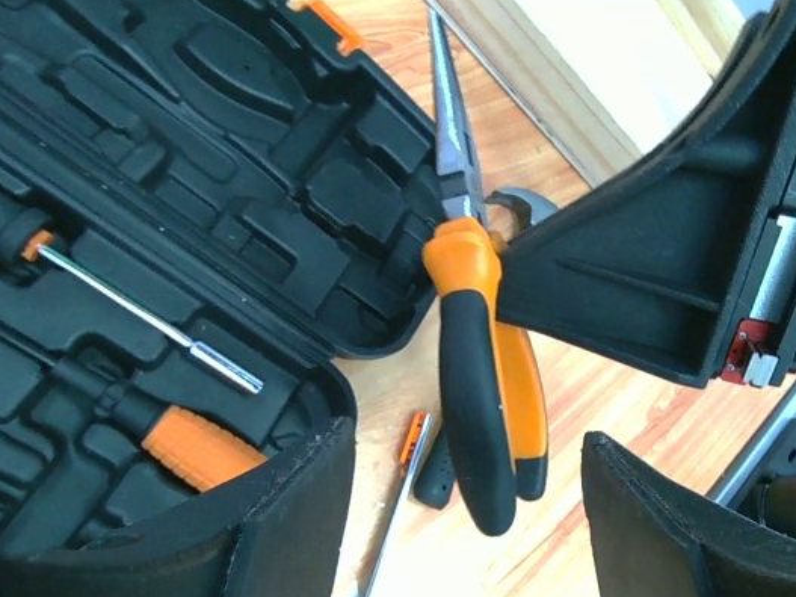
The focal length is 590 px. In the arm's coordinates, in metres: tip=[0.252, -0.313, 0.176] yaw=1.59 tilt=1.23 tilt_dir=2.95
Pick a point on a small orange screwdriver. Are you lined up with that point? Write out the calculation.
Small orange screwdriver: pixel (206, 455)
Going straight down, the gripper lands at: (443, 443)
Offset right in the image ≈ -0.046 m
Offset up in the image ≈ 0.006 m, ignoring height (the point only appears below the landing spot because of the viewpoint)
Image right, in the arm's axes = (cos(yaw), sin(yaw)) = (cos(1.59), sin(1.59)) = (-0.019, 1.000)
Image up, in the arm's axes = (-sin(yaw), cos(yaw)) = (-1.000, -0.019)
Move = offset right * image right + offset up * image up = -0.046 * (-0.019, 1.000) + 0.006 * (-1.000, -0.019) = (-0.005, -0.046) m
Target = tip + move = (0.252, -0.313) + (-0.005, -0.046) = (0.247, -0.359) m
Length of the move = sqrt((-0.005)^2 + (-0.046)^2) = 0.046 m
Lined up (within 0.02 m)? 0.046 >= 0.02, so no
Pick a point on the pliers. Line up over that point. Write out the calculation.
Pliers: pixel (494, 407)
Going straight down, the gripper lands at: (443, 443)
Offset right in the image ≈ 0.011 m
Offset up in the image ≈ 0.010 m
Image right, in the arm's axes = (cos(yaw), sin(yaw)) = (cos(1.59), sin(1.59)) = (-0.019, 1.000)
Image up, in the arm's axes = (-sin(yaw), cos(yaw)) = (-1.000, -0.019)
Move = offset right * image right + offset up * image up = 0.011 * (-0.019, 1.000) + 0.010 * (-1.000, -0.019) = (-0.010, 0.011) m
Target = tip + move = (0.252, -0.313) + (-0.010, 0.011) = (0.242, -0.302) m
Length of the move = sqrt((-0.010)^2 + 0.011^2) = 0.015 m
Lined up before moving (within 0.02 m)? 0.015 < 0.02, so yes
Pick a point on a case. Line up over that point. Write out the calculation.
Case: pixel (209, 147)
Going straight down, the gripper lands at: (443, 443)
Offset right in the image ≈ -0.065 m
Offset up in the image ≈ 0.157 m
Image right, in the arm's axes = (cos(yaw), sin(yaw)) = (cos(1.59), sin(1.59)) = (-0.019, 1.000)
Image up, in the arm's axes = (-sin(yaw), cos(yaw)) = (-1.000, -0.019)
Move = offset right * image right + offset up * image up = -0.065 * (-0.019, 1.000) + 0.157 * (-1.000, -0.019) = (-0.156, -0.068) m
Target = tip + move = (0.252, -0.313) + (-0.156, -0.068) = (0.096, -0.381) m
Length of the move = sqrt((-0.156)^2 + (-0.068)^2) = 0.170 m
Lined up before moving (within 0.02 m)? 0.170 >= 0.02, so no
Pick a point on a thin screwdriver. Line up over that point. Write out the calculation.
Thin screwdriver: pixel (414, 452)
Going straight down, the gripper lands at: (443, 443)
Offset right in the image ≈ 0.057 m, ignoring height (the point only appears left of the landing spot because of the viewpoint)
Offset up in the image ≈ 0.021 m
Image right, in the arm's axes = (cos(yaw), sin(yaw)) = (cos(1.59), sin(1.59)) = (-0.019, 1.000)
Image up, in the arm's axes = (-sin(yaw), cos(yaw)) = (-1.000, -0.019)
Move = offset right * image right + offset up * image up = 0.057 * (-0.019, 1.000) + 0.021 * (-1.000, -0.019) = (-0.022, 0.057) m
Target = tip + move = (0.252, -0.313) + (-0.022, 0.057) = (0.230, -0.256) m
Length of the move = sqrt((-0.022)^2 + 0.057^2) = 0.061 m
Lined up before moving (within 0.02 m)? 0.061 >= 0.02, so no
